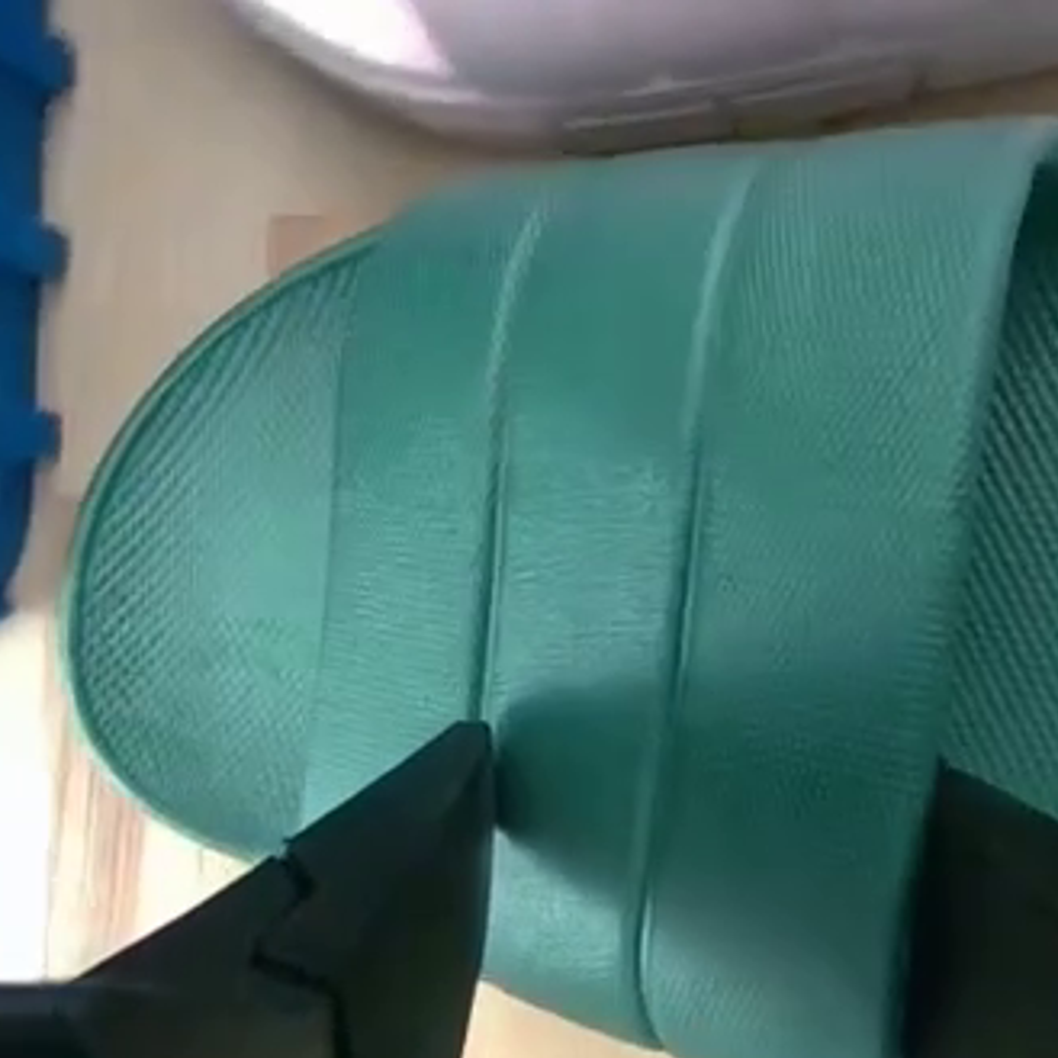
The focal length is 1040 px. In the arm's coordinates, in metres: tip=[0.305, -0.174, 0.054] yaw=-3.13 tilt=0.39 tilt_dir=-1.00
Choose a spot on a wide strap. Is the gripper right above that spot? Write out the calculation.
Wide strap: pixel (696, 483)
Spot straight below the gripper: (667, 770)
Offset right in the image ≈ 0.004 m
Offset up in the image ≈ 0.029 m
Image right, in the arm's axes = (cos(yaw), sin(yaw)) = (cos(-3.13), sin(-3.13)) = (-1.000, -0.012)
Image up, in the arm's axes = (-sin(yaw), cos(yaw)) = (0.012, -1.000)
Move = offset right × image right + offset up × image up = 0.004 × (-1.000, -0.012) + 0.029 × (0.012, -1.000) = (-0.004, -0.029) m
New position = tip + move = (0.305, -0.174) + (-0.004, -0.029) = (0.301, -0.203) m
Distance to move = √((-0.004)² + (-0.029)²) = 0.029 m
Lined up (within 0.02 m)? 0.029 ≥ 0.02, so no
